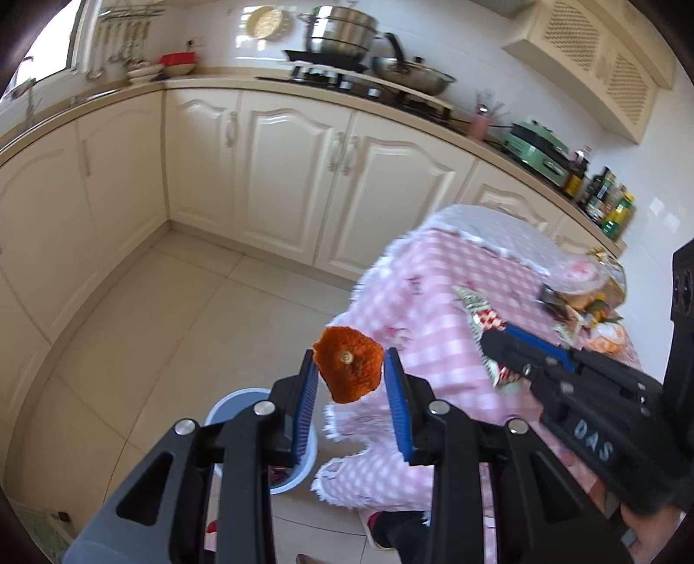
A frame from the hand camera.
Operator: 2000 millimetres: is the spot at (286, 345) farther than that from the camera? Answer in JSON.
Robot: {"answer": false}
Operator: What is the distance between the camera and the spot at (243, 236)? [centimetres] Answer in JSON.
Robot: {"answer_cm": 109.0}
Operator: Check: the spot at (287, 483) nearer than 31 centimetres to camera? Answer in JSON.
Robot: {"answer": false}
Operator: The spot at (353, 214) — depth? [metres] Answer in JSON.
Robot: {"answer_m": 0.919}
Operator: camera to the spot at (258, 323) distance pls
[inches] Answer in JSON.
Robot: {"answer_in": 37.9}
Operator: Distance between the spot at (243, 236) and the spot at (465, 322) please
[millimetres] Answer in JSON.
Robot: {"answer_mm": 1075}
